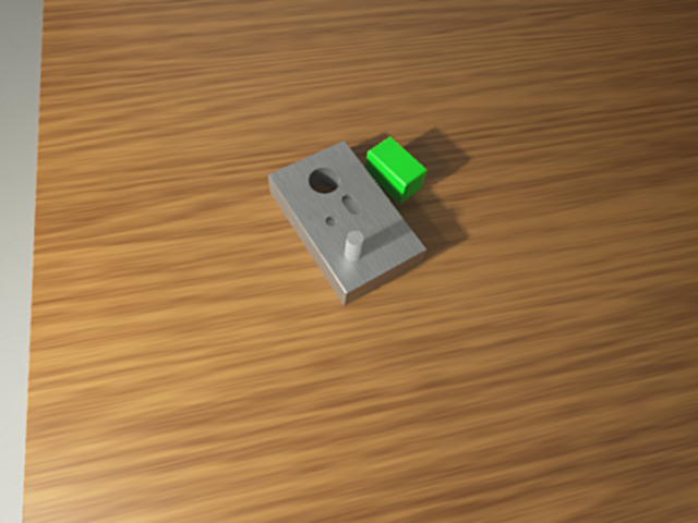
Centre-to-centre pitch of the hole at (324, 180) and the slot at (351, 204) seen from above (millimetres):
37
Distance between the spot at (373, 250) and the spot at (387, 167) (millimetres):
91
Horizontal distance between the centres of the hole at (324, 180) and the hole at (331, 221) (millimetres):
46
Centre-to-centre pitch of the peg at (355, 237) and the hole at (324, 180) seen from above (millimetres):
83
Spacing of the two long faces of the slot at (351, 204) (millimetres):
13
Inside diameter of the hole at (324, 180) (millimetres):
30
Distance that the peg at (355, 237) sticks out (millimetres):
30
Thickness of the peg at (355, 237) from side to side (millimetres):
14
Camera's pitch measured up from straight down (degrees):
26
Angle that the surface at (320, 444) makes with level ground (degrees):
0
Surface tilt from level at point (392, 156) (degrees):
0
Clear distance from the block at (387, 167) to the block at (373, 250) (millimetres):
12
